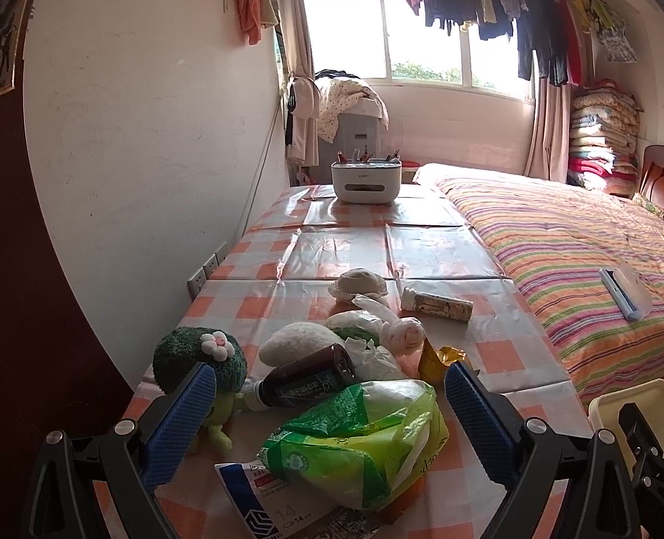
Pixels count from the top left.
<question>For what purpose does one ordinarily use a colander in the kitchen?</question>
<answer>A colander is ordinarily used to drain liquid from food such as pasta or washed vegetables.</answer>
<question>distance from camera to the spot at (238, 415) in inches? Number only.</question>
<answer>10.6</answer>
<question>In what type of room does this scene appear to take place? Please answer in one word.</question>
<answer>Bedroom</answer>
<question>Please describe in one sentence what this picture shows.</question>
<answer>A robot gripper is positioned over a cluster of assorted items, including a green plastic bag, a dark bottle and a plush toy, on a checked covering beside a bed with a striped cover in a sunlit room.</answer>
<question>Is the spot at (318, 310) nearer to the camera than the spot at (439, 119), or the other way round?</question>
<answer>spot at (318, 310)</answer>
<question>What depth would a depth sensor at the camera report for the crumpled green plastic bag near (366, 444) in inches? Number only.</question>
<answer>6.4</answer>
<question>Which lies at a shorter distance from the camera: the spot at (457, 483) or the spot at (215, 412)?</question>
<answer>spot at (457, 483)</answer>
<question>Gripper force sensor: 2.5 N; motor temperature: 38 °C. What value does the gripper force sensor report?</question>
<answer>The gripper force sensor reports 2.5 N.</answer>
